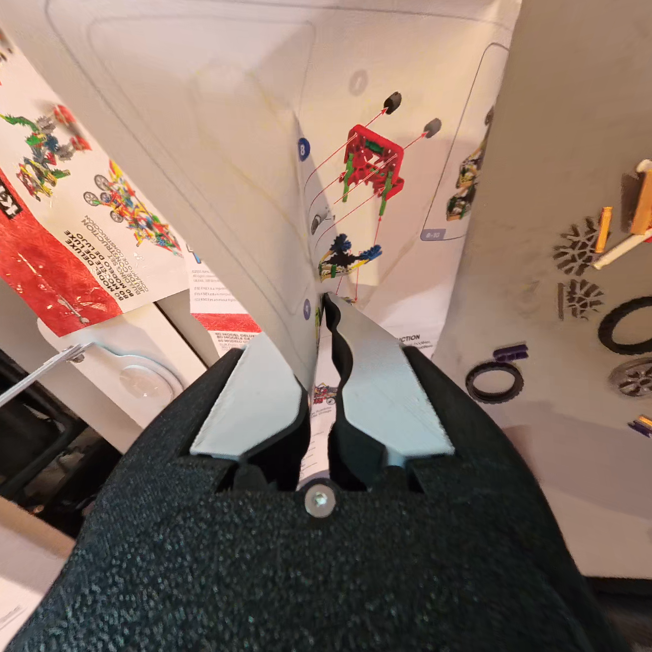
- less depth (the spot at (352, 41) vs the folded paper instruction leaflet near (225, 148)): the folded paper instruction leaflet near (225, 148)
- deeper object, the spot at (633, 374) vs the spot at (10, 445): the spot at (10, 445)
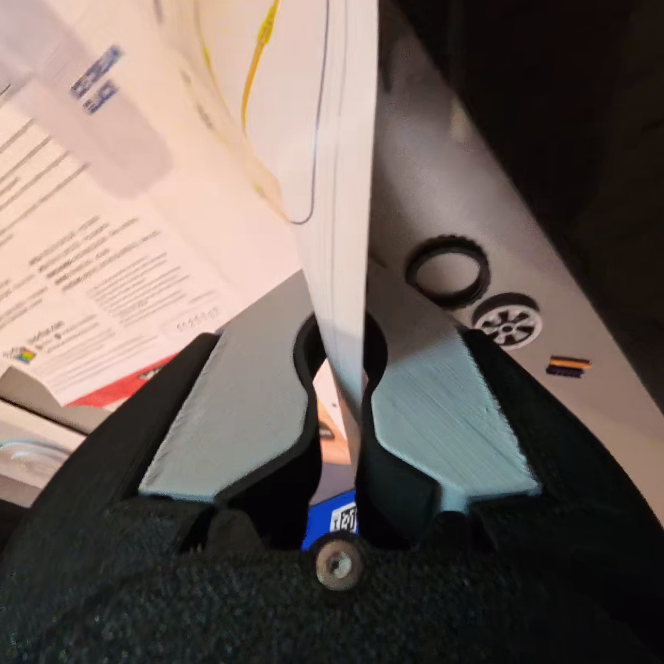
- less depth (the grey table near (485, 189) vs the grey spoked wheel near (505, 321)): the grey table
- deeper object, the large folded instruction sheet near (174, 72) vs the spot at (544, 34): the large folded instruction sheet near (174, 72)
